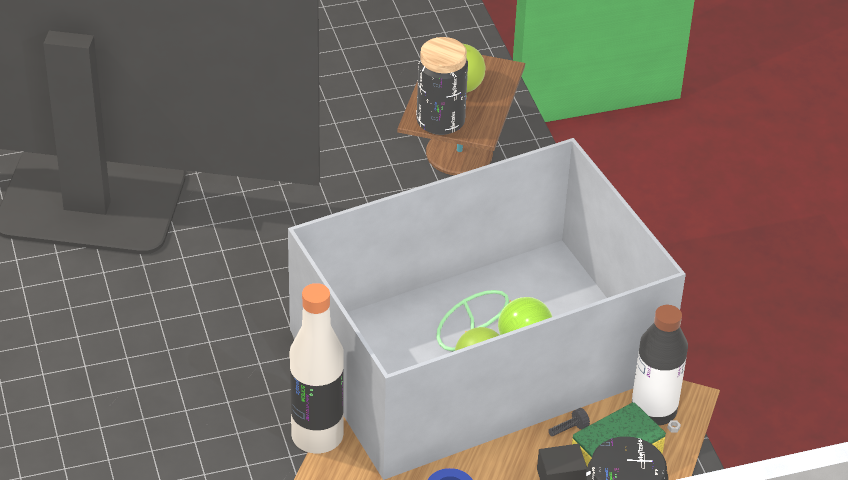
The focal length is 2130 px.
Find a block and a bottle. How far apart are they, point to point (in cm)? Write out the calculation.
Block: pixel (561, 463), depth ≈ 239.7 cm
Bottle: pixel (661, 366), depth ≈ 242.0 cm
Offset across the image ≈ 15.8 cm
Depth offset = 242.0 - 239.7 = 2.3 cm
Straight-line distance = sqrt(offset across the image^2 + depth offset^2) = sqrt(15.8^2 + 2.3^2) = 16.0 cm
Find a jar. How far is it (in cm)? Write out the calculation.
Position in the image: (442, 86)
Edges: (440, 134), (444, 37)
Apparent size = sqrt((444 - 440)^2 + (134 - 37)^2) = 97 px
Physical size ≈ 12.4 cm
Depth = focal length * physical size / apparent size = 2130 * 12.4 / 97 = 272.3 cm
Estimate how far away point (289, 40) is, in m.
2.508
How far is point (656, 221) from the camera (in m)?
4.092
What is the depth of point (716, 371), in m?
3.813
